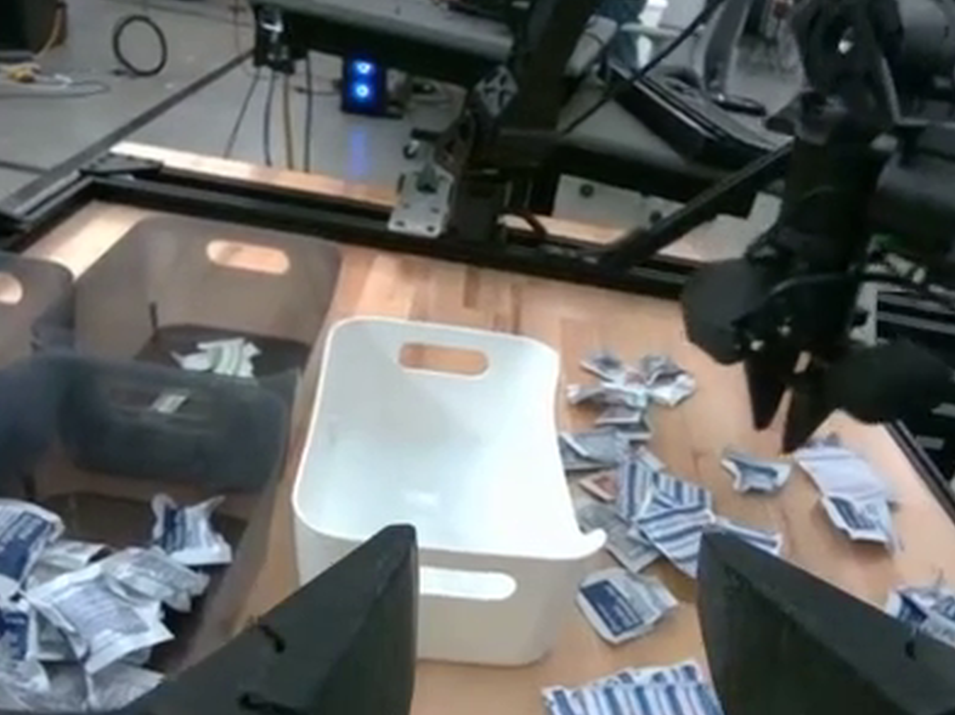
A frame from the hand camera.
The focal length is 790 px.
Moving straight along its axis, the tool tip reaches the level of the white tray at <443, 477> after 11.8 inches.
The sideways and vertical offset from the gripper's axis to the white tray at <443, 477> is 1.6 inches to the left and 4.7 inches down.
